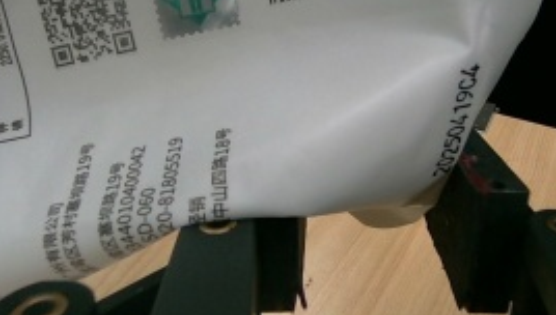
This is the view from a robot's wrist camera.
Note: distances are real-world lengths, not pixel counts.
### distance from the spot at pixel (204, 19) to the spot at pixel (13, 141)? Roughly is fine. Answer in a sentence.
The vector from the spot at pixel (204, 19) to the spot at pixel (13, 141) has a length of 3 centimeters.

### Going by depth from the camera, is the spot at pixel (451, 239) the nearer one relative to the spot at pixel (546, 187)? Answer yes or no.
Yes

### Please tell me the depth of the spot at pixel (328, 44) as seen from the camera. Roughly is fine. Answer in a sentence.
The camera is separated from the spot at pixel (328, 44) by 7 centimeters.

